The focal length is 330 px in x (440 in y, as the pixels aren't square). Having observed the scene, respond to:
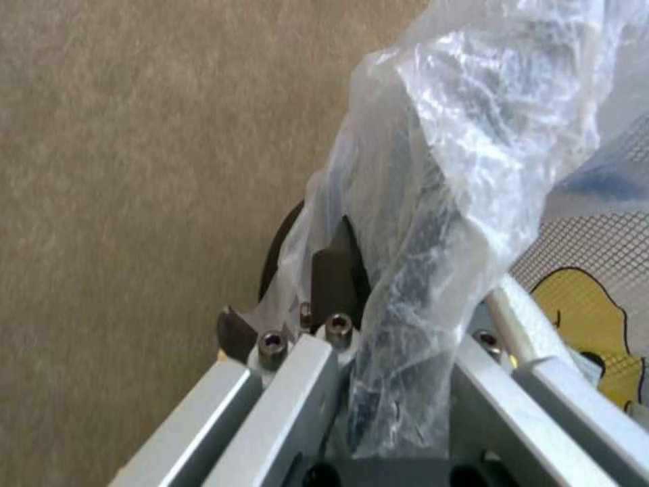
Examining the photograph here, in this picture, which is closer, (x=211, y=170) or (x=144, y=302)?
(x=144, y=302)

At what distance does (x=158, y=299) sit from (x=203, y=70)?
23.6 centimetres

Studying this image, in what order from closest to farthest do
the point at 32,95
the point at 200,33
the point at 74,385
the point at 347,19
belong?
1. the point at 74,385
2. the point at 32,95
3. the point at 200,33
4. the point at 347,19

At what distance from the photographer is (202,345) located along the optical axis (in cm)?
37.3

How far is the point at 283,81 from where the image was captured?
490 millimetres

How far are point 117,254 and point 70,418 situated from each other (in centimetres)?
12.6

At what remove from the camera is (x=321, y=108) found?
0.51 meters

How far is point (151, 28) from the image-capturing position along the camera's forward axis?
429mm

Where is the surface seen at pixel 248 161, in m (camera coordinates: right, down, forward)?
(-0.098, -0.082, 0.440)

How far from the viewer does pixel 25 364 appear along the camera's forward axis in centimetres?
30.8

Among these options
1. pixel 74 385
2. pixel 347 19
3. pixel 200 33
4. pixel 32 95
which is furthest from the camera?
pixel 347 19

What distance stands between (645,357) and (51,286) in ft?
1.56

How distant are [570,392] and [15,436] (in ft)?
1.35

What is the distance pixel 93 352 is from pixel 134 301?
0.05 metres

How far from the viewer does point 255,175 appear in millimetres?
441

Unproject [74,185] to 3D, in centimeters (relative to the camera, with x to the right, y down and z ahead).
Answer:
(-26.7, -4.7, 35.5)

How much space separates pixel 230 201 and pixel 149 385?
0.18 meters

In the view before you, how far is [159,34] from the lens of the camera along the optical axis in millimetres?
432

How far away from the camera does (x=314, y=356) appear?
91 millimetres

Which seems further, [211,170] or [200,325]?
[211,170]

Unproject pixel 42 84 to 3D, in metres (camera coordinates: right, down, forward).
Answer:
(-0.310, -0.133, 0.366)

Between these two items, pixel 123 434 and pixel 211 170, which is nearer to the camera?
pixel 123 434

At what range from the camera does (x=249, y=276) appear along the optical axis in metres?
0.41
